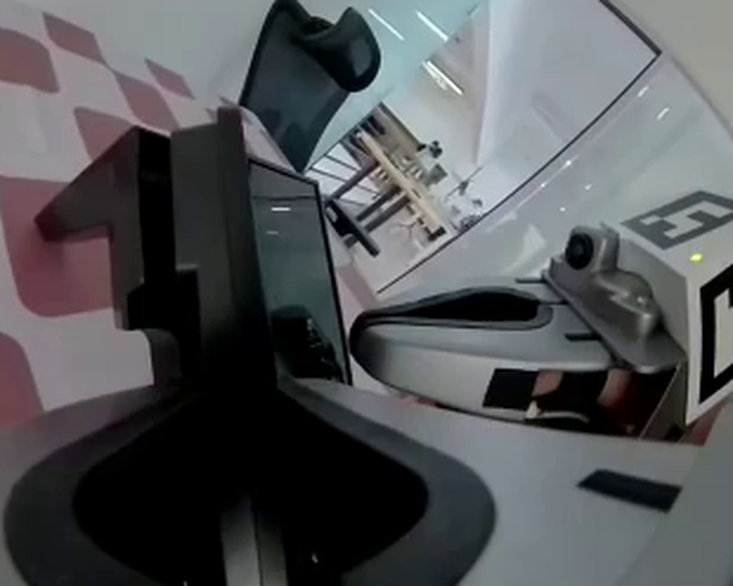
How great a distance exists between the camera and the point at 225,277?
9.4 centimetres

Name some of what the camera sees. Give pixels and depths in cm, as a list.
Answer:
- chair [310, 67]: 88.9 cm
- black handset [204, 272]: 9.2 cm

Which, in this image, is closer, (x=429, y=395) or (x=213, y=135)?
(x=213, y=135)

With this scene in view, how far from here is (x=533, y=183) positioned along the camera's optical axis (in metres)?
1.881

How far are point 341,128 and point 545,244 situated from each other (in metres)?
1.312

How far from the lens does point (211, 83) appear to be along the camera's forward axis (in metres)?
1.070

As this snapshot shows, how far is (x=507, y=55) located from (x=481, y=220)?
5.507 feet

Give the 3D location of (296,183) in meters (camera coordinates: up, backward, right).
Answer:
(0.054, -0.168, -0.033)

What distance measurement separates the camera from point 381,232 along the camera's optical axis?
3029 millimetres

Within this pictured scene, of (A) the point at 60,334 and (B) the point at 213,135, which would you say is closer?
(B) the point at 213,135

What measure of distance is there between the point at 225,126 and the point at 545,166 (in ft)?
6.889

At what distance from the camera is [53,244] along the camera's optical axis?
5.10 inches

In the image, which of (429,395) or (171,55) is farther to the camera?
(171,55)

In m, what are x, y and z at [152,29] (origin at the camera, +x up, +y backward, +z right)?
(0.754, -0.706, -0.574)

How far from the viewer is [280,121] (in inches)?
37.19

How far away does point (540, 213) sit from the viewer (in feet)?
6.291

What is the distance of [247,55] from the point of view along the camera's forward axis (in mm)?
1064

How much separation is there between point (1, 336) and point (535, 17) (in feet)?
9.865
